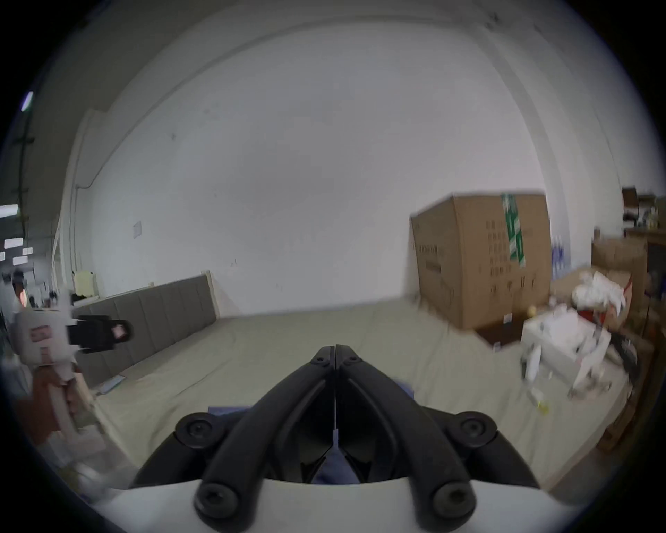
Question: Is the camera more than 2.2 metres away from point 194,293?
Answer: no

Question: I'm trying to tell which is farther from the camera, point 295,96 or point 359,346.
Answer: point 295,96

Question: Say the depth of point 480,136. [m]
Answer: 0.992

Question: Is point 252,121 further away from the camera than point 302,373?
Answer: yes

